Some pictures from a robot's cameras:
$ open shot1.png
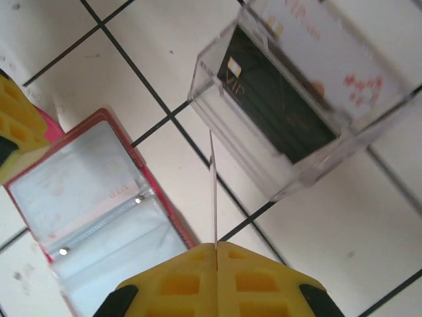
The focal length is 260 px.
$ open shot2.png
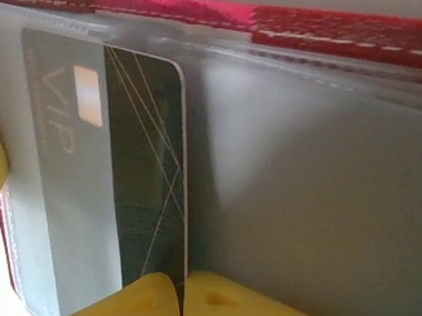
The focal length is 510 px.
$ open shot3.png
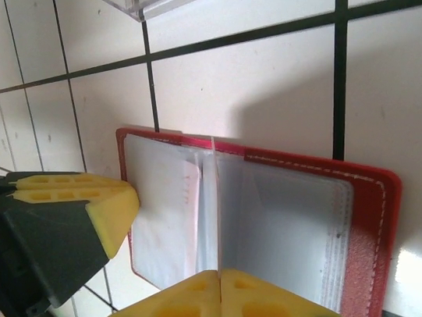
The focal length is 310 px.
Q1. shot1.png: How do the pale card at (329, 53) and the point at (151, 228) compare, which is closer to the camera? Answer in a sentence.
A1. Of the pale card at (329, 53) and the point at (151, 228), the camera is closer to the pale card at (329, 53).

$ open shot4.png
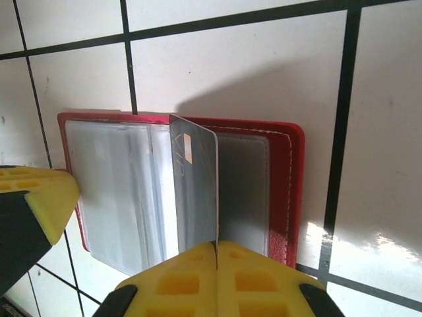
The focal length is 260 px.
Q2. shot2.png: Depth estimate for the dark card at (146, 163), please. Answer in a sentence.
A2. In camera coordinates, the dark card at (146, 163) has a depth of 91 mm.

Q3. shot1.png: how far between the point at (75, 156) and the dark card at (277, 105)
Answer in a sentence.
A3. Between the point at (75, 156) and the dark card at (277, 105), the distance is 155 mm.

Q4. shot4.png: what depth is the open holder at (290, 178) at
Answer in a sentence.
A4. The open holder at (290, 178) has a depth from the camera of 97 mm.

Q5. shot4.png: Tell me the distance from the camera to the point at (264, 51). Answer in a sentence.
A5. The point at (264, 51) lies at roughly 96 mm from the camera.

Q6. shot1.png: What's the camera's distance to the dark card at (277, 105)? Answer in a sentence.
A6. The dark card at (277, 105) is at a depth of 161 mm.

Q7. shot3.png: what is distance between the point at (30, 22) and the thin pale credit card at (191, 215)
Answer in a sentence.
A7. The segment joining the point at (30, 22) and the thin pale credit card at (191, 215) has a length of 220 mm.

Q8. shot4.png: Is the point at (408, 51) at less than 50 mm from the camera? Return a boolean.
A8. False

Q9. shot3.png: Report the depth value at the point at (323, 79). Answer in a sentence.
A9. The camera is separated from the point at (323, 79) by 103 mm.

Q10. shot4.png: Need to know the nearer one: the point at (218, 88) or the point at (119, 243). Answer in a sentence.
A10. Weighing the point at (218, 88) against the point at (119, 243) for camera distance, the nearer is the point at (218, 88).

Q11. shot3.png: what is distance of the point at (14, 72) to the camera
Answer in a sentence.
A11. The z-distance from the camera to the point at (14, 72) is 309 mm.

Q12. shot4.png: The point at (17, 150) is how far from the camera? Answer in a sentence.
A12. The camera's distance to the point at (17, 150) comes out to 225 mm.

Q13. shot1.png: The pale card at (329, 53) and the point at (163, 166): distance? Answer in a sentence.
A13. The distance separating the pale card at (329, 53) and the point at (163, 166) is roughly 134 mm.

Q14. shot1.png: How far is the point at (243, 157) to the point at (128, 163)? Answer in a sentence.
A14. distance from the point at (243, 157) to the point at (128, 163) is roughly 87 mm

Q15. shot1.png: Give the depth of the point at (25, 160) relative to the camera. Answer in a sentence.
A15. Judging by eye, the point at (25, 160) is 144 mm from the camera.

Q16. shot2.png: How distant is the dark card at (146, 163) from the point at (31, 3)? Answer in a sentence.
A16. The distance of the point at (31, 3) from the dark card at (146, 163) is about 53 mm.

